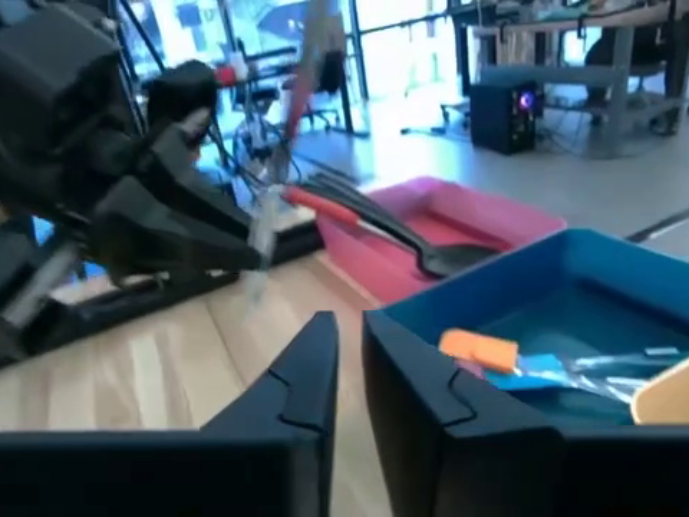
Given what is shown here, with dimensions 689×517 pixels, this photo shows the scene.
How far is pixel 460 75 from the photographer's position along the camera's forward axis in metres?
4.46

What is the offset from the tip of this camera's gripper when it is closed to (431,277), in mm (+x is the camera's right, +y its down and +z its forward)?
(91, 3, 412)

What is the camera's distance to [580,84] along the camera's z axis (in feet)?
10.27

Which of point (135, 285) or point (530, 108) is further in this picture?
point (530, 108)

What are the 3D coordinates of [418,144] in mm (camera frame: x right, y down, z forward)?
(634, -996, 4115)

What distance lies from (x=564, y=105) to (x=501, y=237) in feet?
10.66

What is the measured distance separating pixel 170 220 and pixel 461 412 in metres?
0.18

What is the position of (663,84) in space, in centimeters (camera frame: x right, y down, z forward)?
(210.8, -115.6, 320.8)

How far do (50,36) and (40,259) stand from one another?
0.09m

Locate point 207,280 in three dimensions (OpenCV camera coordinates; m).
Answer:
(-0.184, 0.030, 0.614)

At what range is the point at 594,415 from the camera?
35.5cm

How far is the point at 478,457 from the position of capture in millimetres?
53

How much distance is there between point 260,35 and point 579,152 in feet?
9.37

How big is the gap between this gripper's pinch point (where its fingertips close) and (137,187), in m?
0.15

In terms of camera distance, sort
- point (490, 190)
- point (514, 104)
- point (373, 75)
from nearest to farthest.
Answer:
1. point (490, 190)
2. point (514, 104)
3. point (373, 75)

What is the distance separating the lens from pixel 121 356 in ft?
1.69

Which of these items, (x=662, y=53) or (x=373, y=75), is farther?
(x=373, y=75)

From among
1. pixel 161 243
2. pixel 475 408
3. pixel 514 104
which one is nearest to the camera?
pixel 475 408

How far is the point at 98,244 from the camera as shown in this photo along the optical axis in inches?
8.10

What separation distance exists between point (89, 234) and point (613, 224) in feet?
8.48

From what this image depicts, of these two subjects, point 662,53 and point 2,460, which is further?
point 662,53

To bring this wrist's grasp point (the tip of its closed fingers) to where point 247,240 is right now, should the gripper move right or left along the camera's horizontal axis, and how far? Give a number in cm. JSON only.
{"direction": "left", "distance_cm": 5.2}

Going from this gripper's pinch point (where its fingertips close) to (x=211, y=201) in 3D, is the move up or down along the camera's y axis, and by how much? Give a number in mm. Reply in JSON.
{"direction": "up", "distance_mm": 46}

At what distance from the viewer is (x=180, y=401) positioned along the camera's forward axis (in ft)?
1.43

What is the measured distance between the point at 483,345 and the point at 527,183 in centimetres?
284.0

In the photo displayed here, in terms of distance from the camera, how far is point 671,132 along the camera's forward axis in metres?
3.30

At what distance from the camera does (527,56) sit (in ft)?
11.71
